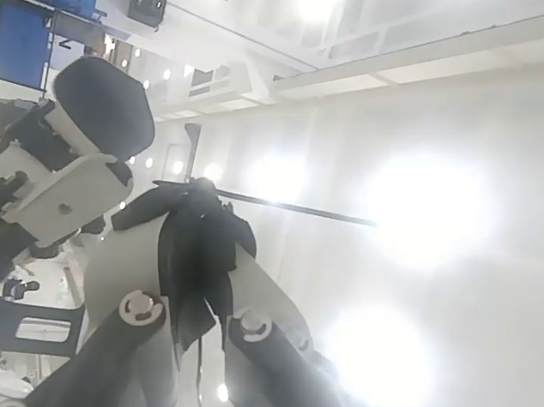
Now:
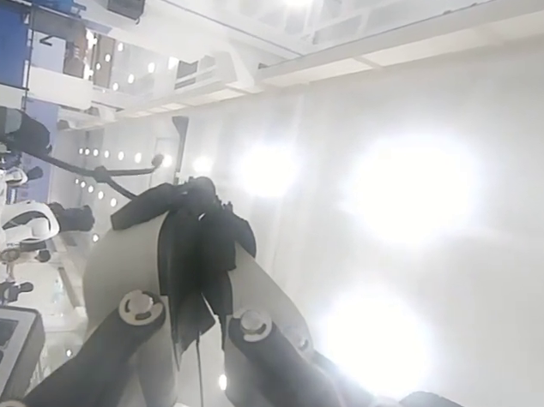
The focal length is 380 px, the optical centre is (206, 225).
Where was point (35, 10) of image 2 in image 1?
[57, 15]
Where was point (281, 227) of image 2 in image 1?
[289, 238]
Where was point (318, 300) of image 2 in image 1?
[324, 312]
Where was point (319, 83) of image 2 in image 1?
[333, 97]
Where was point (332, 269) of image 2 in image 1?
[338, 284]
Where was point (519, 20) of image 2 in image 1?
[538, 44]
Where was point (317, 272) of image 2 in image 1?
[323, 285]
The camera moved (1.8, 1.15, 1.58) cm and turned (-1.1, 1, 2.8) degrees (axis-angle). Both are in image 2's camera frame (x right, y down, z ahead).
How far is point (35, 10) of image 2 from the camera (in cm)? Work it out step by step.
In image 1: (57, 15)
Lens distortion: small
Without the rotation = (57, 15) rotated by (1.1, -1, -2.8) degrees = (37, 12)
Disparity in x = 37 - 35 = 2 px, too small to triangulate
Depth: about 627.7 cm
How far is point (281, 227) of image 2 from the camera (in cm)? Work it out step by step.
In image 1: (289, 238)
Lens distortion: small
Without the rotation = (289, 238) rotated by (1.1, -1, -2.8) degrees = (282, 227)
Disparity in x = 282 - 281 = 1 px, too small to triangulate
Depth: about 745.3 cm
